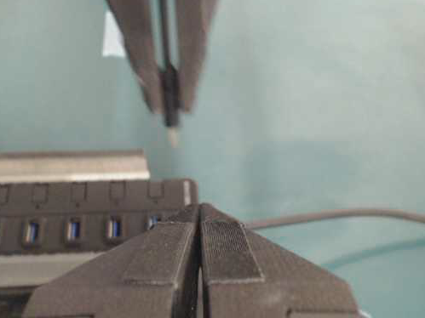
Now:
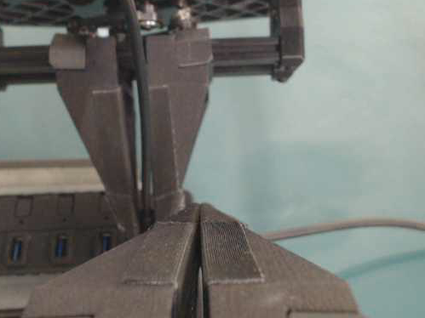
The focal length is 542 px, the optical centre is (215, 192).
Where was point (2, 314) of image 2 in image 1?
[20, 290]
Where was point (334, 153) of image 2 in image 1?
[330, 149]
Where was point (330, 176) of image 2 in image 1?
[327, 170]
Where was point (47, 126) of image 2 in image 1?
[59, 122]
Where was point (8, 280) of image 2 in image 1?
[26, 259]
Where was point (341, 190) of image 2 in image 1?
[337, 183]
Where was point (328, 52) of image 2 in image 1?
[325, 54]
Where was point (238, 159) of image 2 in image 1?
[239, 154]
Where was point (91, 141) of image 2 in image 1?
moved
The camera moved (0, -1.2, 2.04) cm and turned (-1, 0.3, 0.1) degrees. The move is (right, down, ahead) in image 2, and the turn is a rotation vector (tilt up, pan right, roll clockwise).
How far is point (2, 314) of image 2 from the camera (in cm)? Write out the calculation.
Match in image 1: (20, 290)
Lens distortion: small
Without the rotation = (20, 290) rotated by (1, -0.3, -0.1) degrees = (18, 281)
Parallax in y = 281 − 314 = -33 px
Pixels from centre = 281 − 192 = 89 px
Depth = (focal length × move down − pixels from centre × move ahead) ÷ parallax = (542 × (-1.2) − 89 × 2.04) ÷ (-33) = (-650.4 − 181.56) ÷ (-33) = -831.96 ÷ (-33) = 25.2 cm
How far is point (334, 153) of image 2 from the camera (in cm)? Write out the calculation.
Match in image 1: (330, 149)
Lens distortion: small
Without the rotation = (330, 149) rotated by (1, -0.3, -0.1) degrees = (327, 139)
Parallax in y = 139 − 153 = -14 px
Pixels from centre = 139 − 192 = -53 px
Depth = (focal length × move down − pixels from centre × move ahead) ÷ parallax = (542 × (-1.2) − (-53) × 2.04) ÷ (-14) = (-650.4 − (-108.12)) ÷ (-14) = -542.28 ÷ (-14) = 38.7 cm
